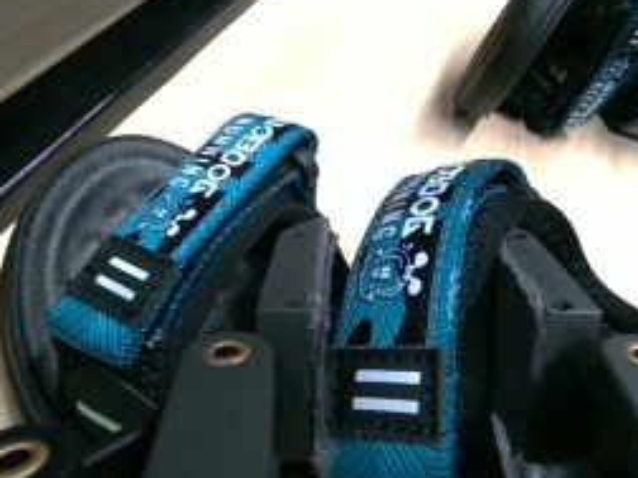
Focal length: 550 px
Input: Checking: how far is the surface at (87, 327) from my camera right now? Answer in inches.
Output: around 3.4 inches
Input: Of the surface at (244, 211) and the surface at (183, 82), which one is farther from the camera?
Output: the surface at (183, 82)
Input: depth of the surface at (446, 340)
Answer in inches.
Output: around 3.0 inches
